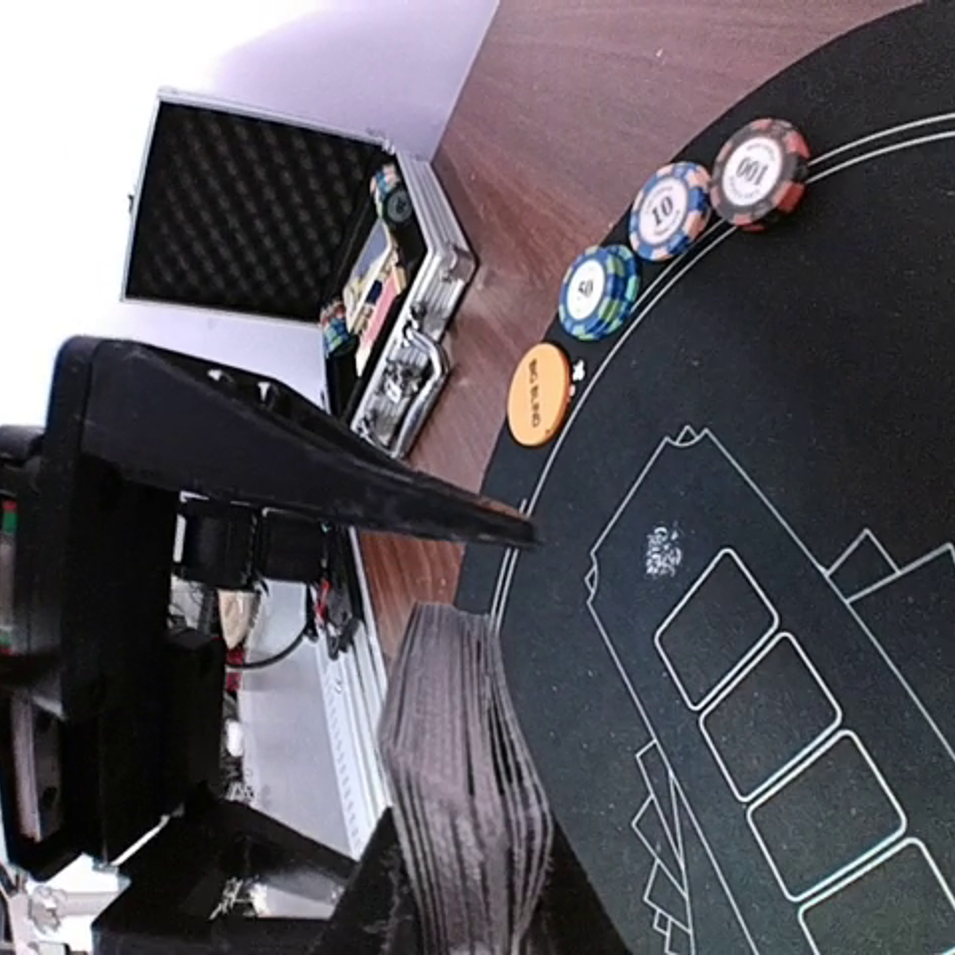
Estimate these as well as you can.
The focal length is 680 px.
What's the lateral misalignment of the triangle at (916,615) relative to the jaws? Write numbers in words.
Eleven centimetres right

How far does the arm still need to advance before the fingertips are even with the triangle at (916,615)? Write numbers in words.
Five centimetres

